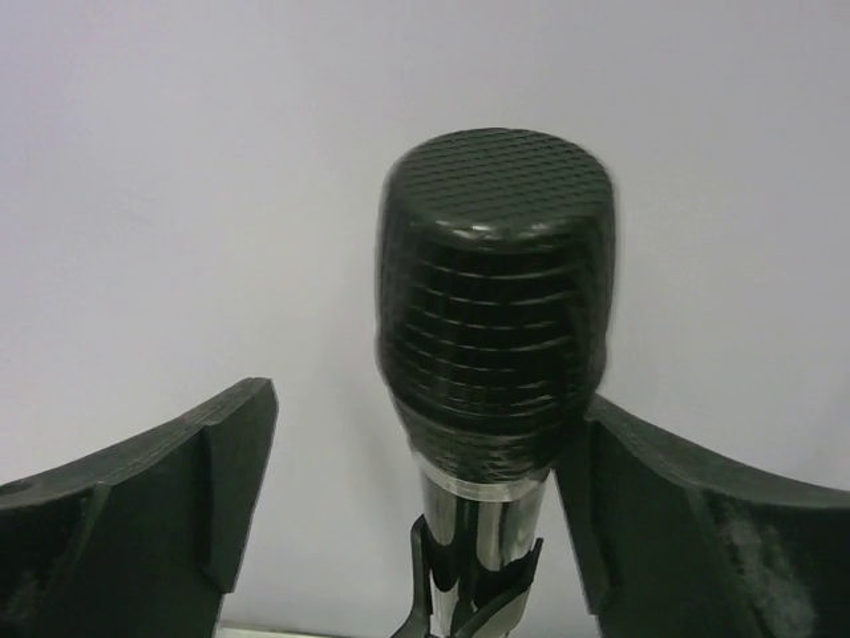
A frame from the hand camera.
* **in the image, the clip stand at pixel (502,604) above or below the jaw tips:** Below.
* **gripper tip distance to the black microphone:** 6.6 centimetres.
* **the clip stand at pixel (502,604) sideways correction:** Right by 2.7 centimetres.
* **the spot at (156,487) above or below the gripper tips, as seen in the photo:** Below.
